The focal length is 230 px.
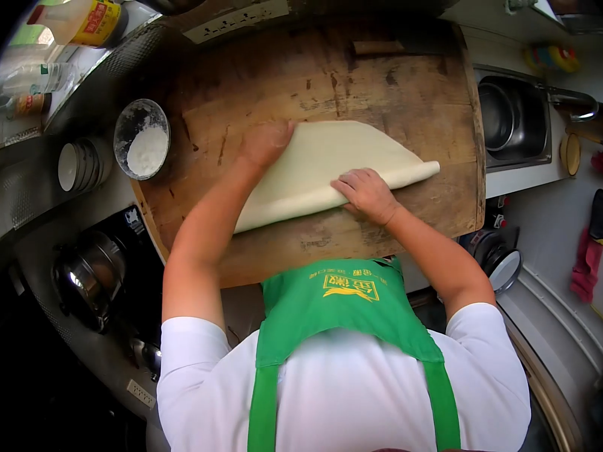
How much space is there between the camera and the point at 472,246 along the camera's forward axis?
117.9cm

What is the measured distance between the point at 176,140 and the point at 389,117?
50.8 cm

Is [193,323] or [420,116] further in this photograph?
[420,116]

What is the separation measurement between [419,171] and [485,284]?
28.8 cm

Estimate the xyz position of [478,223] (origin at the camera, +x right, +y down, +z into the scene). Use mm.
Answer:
(525, -7, 549)

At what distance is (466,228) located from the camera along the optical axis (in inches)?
21.76

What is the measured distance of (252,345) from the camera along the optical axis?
0.900ft

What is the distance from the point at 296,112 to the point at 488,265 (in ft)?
4.071

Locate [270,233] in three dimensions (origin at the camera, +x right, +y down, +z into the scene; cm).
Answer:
(-7.6, 1.8, 56.6)

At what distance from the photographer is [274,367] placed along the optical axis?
224mm

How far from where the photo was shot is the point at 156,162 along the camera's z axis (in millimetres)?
460

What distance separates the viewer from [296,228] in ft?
1.848

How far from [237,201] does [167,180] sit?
296 millimetres

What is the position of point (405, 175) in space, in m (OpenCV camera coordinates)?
(0.230, -0.113, 0.474)

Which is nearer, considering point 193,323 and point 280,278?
point 193,323

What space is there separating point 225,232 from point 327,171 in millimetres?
262

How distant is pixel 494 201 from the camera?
1.092 m

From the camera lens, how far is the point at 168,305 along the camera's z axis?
0.272 meters

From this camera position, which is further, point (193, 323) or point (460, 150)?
point (460, 150)

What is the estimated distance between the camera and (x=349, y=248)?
59.6cm

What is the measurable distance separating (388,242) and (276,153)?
36.2 cm
